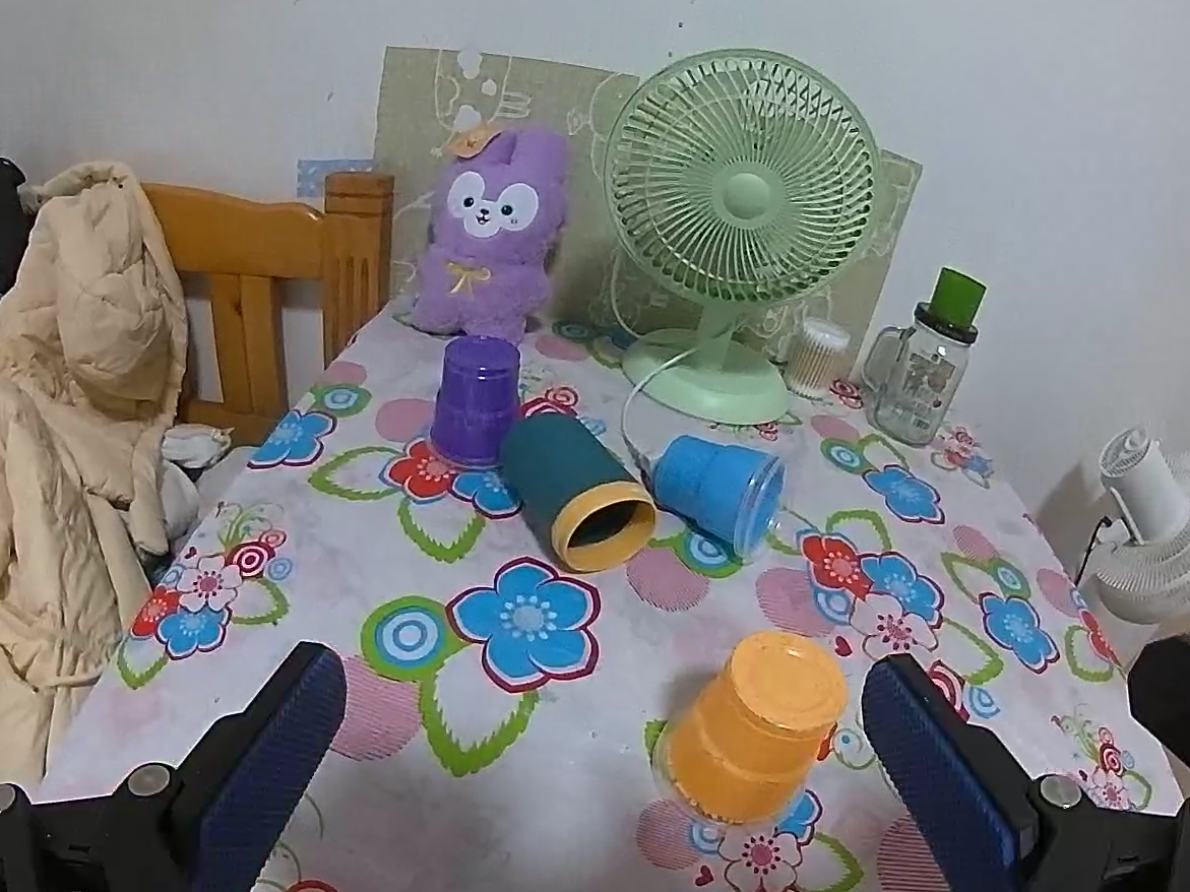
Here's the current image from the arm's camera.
Input: If the camera were pointing due south, would the purple cup at (474, 401) be west or east of the orange cup at (749, 726)?
Output: East.
Input: To keep a tool well away from the blue cup at (718, 492), on which side of the purple plush toy should it wait, left or right in the image?
Output: Left.
Input: Suppose the purple cup at (474, 401) gets carried past the green fan to its far side. Would it go left or right across the image?
Output: Right.
Input: If the wrist camera were rolled a half turn about its viewing axis before the shot, which side of the purple plush toy would the orange cup at (749, 726) appear on, left or right?
Output: Left.
Input: With only the camera's flash as light, would the purple cup at (474, 401) receive more flash light than the orange cup at (749, 726)?
Output: No.
Input: If objects were handed over in order from the top of the image to the bottom, which of the green fan or the orange cup at (749, 726) would be handed over first?
Output: The green fan.
